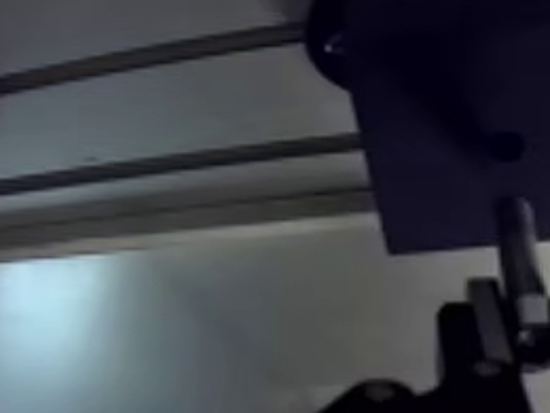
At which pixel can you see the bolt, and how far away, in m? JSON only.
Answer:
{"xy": [515, 244], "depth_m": 0.184}

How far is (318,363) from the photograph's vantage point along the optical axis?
390 mm

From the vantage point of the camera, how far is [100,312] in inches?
15.02

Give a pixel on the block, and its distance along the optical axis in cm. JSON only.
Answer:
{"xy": [489, 34], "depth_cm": 18.3}

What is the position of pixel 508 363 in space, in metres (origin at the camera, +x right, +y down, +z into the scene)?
(0.040, 0.027, 0.134)

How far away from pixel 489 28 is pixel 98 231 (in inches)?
8.37

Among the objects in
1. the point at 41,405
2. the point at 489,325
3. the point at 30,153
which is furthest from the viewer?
the point at 41,405

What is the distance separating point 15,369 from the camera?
1.409 feet

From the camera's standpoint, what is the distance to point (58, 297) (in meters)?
0.377

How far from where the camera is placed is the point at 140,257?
0.349 m

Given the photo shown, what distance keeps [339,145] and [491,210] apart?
0.098m

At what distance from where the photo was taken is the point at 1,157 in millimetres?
329

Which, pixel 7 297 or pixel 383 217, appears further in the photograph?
pixel 7 297

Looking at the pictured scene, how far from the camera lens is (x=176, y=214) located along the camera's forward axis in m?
0.338

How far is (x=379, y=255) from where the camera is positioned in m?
0.330

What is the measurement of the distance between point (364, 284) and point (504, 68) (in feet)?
0.562

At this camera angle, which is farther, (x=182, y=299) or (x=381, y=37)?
(x=182, y=299)

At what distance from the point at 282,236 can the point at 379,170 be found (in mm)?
120

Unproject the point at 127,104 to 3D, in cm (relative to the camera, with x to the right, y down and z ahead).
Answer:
(-5.6, -3.8, 30.2)
